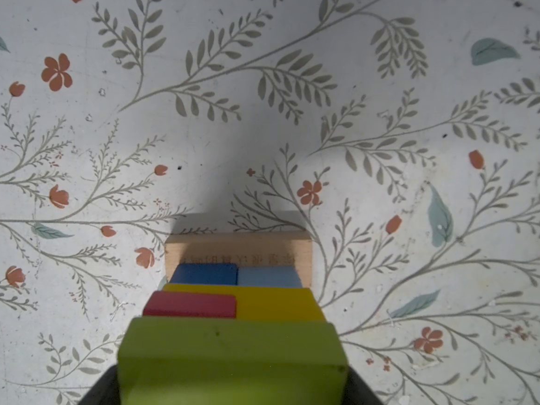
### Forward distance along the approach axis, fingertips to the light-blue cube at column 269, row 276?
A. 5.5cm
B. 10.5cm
A. 5.5cm

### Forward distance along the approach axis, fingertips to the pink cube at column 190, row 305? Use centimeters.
1.9cm.

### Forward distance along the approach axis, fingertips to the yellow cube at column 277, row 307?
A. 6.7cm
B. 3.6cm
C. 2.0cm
C. 2.0cm

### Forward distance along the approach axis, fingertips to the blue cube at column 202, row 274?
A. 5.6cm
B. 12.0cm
A. 5.6cm

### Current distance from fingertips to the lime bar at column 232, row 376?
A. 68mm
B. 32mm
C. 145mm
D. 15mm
D. 15mm

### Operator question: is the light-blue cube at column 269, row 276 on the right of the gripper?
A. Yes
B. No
A. Yes

